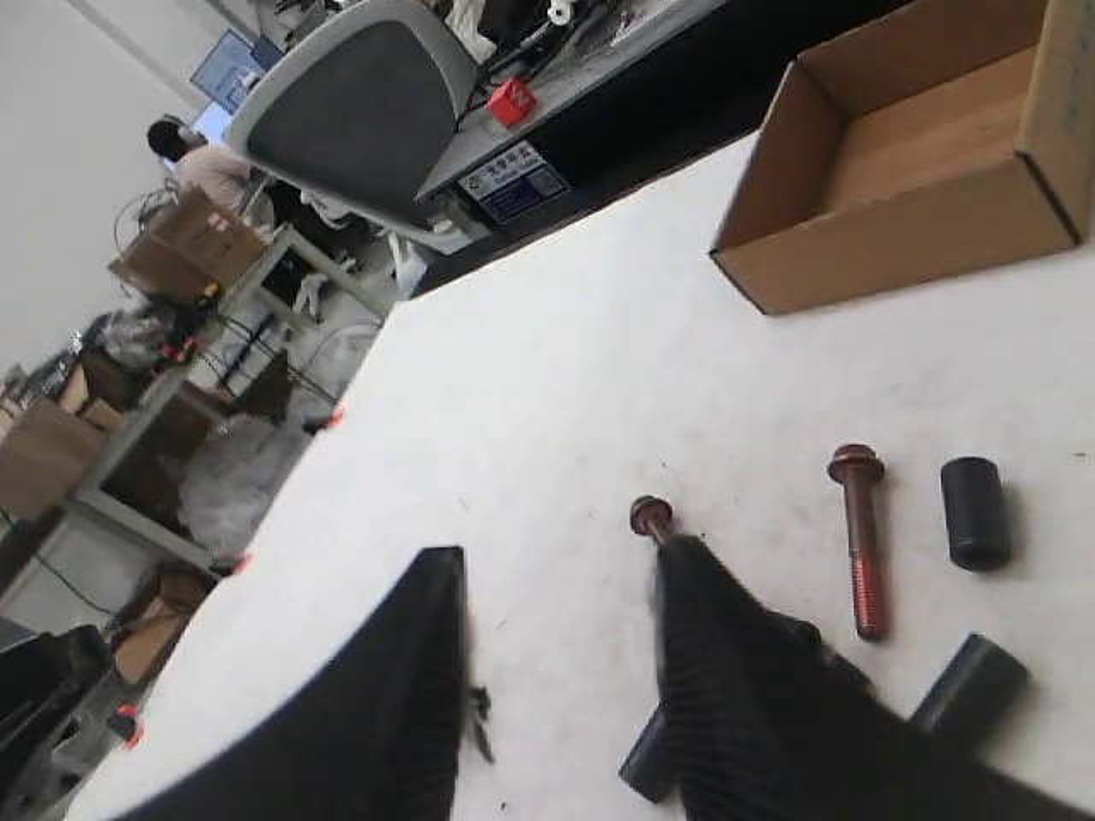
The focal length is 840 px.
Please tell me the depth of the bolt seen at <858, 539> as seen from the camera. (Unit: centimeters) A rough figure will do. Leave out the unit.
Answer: 32
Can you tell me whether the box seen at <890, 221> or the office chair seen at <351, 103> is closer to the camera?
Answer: box
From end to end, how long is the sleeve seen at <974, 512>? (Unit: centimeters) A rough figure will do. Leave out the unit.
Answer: 4
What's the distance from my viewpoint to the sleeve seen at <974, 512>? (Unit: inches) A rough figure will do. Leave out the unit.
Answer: 11
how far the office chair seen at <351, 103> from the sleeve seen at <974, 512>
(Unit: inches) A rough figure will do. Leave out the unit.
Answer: 42
